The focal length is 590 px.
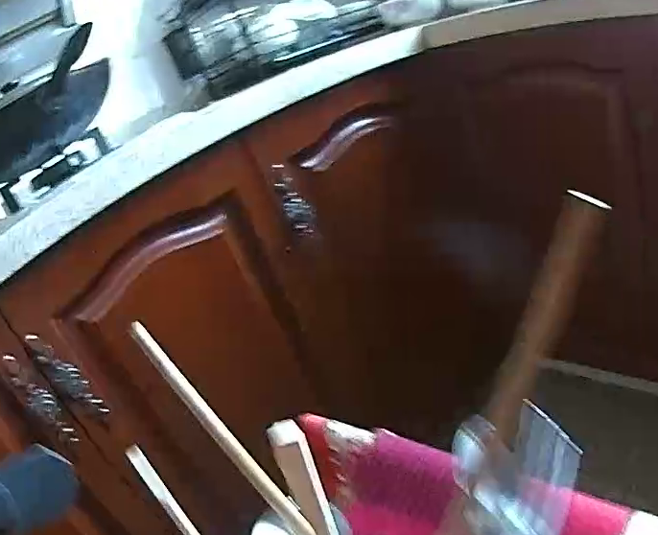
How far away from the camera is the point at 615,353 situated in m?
1.04

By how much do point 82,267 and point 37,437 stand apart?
8.49 inches

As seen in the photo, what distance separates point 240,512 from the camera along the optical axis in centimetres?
85.2

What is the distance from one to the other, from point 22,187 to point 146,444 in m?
0.51

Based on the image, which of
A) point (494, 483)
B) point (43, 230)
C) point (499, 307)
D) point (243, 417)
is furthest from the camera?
point (499, 307)

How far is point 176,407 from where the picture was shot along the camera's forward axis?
78.3 cm

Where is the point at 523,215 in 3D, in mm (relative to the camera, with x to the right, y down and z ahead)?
(346, -106, 1045)

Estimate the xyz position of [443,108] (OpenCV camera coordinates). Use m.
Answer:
(0.199, -0.303, 1.064)

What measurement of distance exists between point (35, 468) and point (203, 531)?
0.76 meters

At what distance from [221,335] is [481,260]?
23.42 inches

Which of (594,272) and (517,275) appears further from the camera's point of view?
(517,275)

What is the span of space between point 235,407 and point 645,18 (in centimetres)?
81.3

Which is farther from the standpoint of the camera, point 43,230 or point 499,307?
point 499,307

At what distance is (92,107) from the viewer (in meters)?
0.88

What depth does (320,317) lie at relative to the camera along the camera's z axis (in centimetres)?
93.5

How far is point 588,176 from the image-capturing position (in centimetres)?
90.5

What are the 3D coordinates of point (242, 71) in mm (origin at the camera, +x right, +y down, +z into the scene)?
(-197, -444, 1263)

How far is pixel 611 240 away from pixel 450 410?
18.86 inches

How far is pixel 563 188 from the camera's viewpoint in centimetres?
95.3

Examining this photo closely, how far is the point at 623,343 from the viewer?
1.02 metres

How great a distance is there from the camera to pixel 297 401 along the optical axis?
915 mm

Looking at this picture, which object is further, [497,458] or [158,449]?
[158,449]

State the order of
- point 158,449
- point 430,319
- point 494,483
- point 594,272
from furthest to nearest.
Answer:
point 430,319
point 594,272
point 158,449
point 494,483
